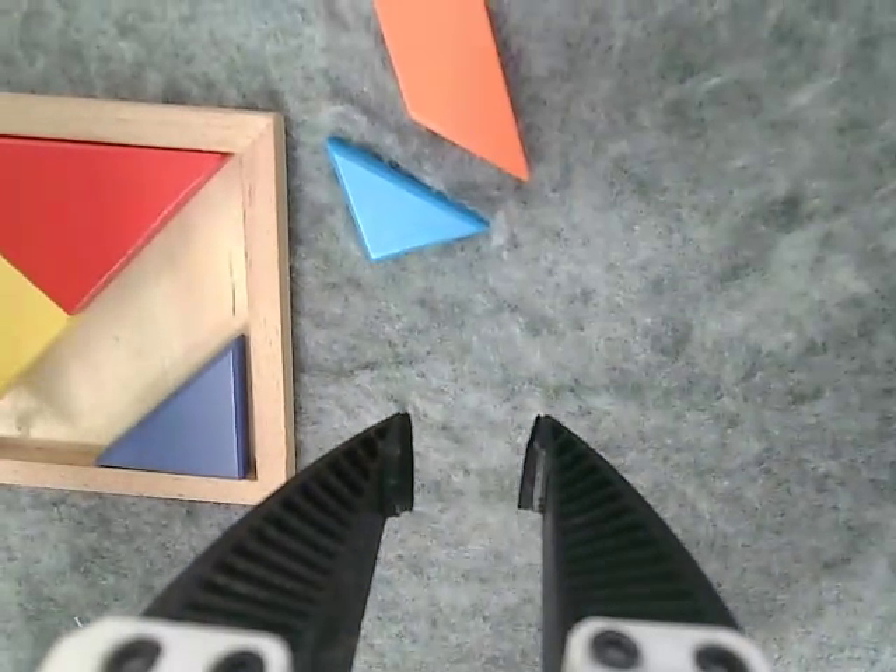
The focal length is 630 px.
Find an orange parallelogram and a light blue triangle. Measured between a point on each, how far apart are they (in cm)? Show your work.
Orange parallelogram: pixel (451, 77), depth ≈ 15.5 cm
Light blue triangle: pixel (399, 209), depth ≈ 16.7 cm
Gap in the image plane ≈ 3.3 cm
Depth gap = 16.7 - 15.5 = 1.2 cm
Distance = √(gap in the image plane² + depth gap²) = √(3.3² + 1.2²) = 3.5 cm
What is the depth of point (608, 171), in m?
0.171
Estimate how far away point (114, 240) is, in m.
0.174
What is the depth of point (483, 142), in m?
0.160
